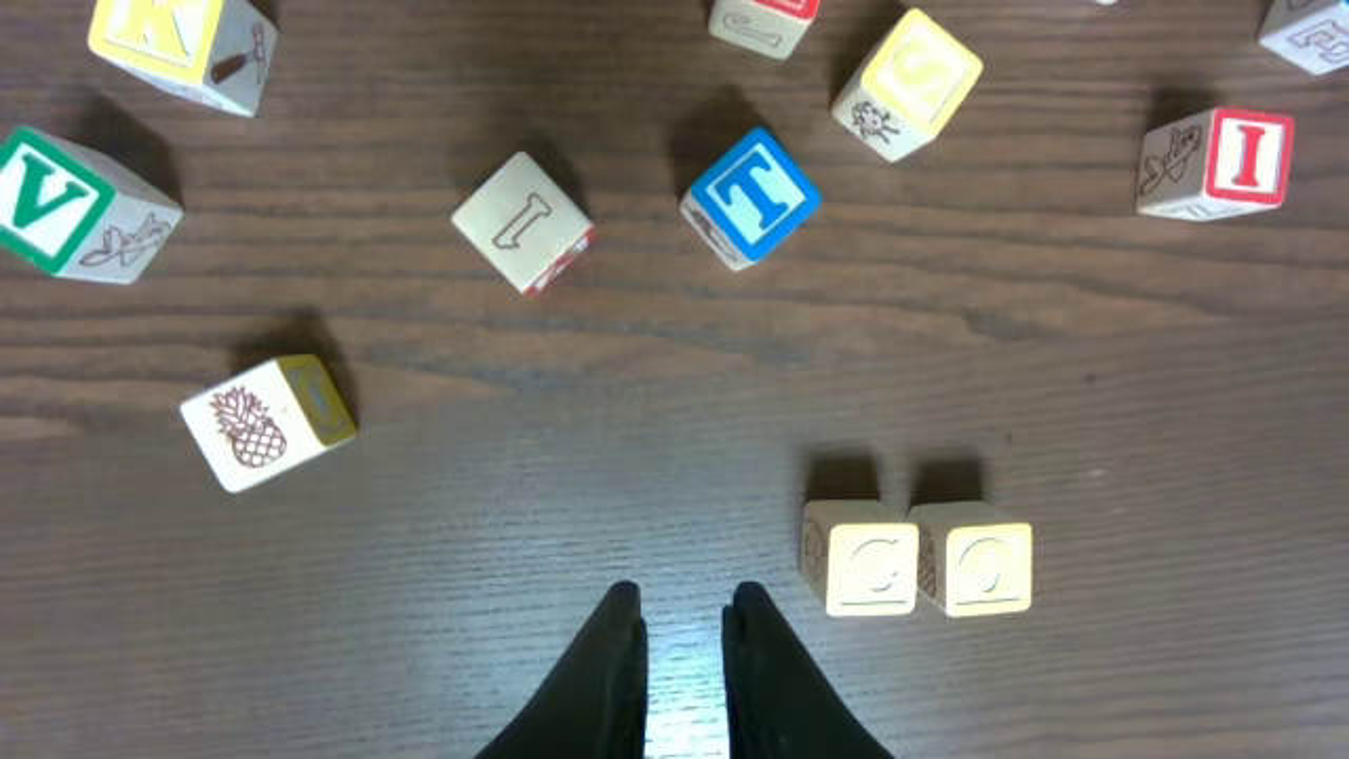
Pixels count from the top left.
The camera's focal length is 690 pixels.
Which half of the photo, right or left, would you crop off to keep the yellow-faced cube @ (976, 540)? Left.
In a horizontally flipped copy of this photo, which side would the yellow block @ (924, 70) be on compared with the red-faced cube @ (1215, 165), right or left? Right.
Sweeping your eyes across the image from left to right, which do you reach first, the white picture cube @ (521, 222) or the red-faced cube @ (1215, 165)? The white picture cube.
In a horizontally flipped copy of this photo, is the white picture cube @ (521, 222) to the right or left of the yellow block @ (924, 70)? Right.
